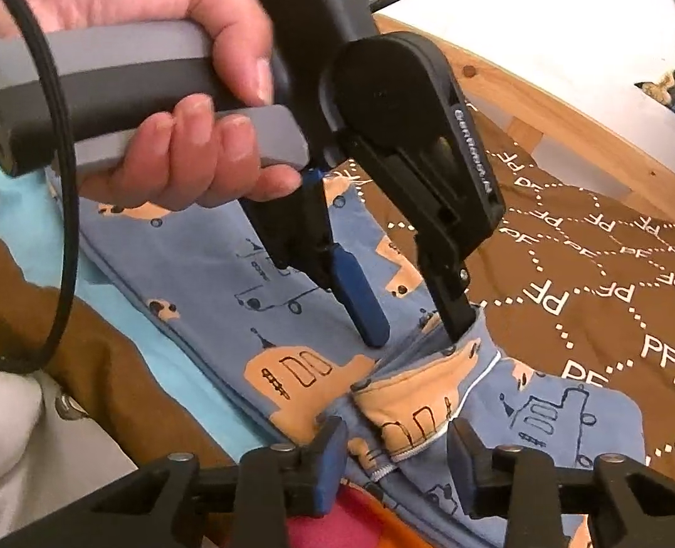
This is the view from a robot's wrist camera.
Between the pants @ (550, 417) and the point at (398, 237), the greater distance from the camera belongs to the point at (398, 237).
The z-distance from the camera to the point at (378, 256) is 33 cm.
The estimated depth of the point at (668, 191) from the camera is 50 cm.
The photo places the point at (637, 255) at a depth of 40 cm.
The camera's distance to the point at (635, 133) is greater than its distance to the point at (530, 426) by 35 cm.
